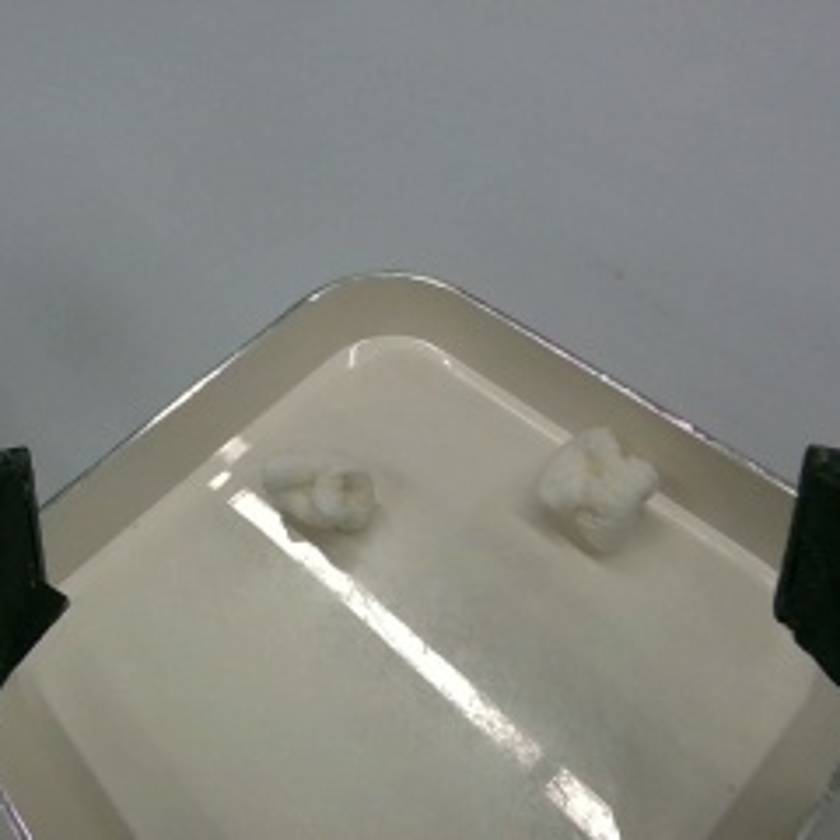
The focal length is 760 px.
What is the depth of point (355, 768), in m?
0.150
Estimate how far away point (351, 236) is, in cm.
24.2
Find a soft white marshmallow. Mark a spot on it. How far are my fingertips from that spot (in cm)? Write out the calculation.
Where the fingertips would meet: at (398, 463), depth ≈ 11.2 cm
Soft white marshmallow: at (600, 481), depth ≈ 15.8 cm
Forward = object depth - fingertip depth = 15.8 - 11.2 = 4.6 cm
Right of the fingertips ≈ 4.6 cm
Down from the fingertips ≈ 0.6 cm
Total distance = √(forward² + right² + down²) = √(4.6² + 4.6² + 0.6²) = 6.5 cm
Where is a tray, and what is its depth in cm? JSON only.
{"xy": [418, 677], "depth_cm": 15.8}
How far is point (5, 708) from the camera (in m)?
0.163
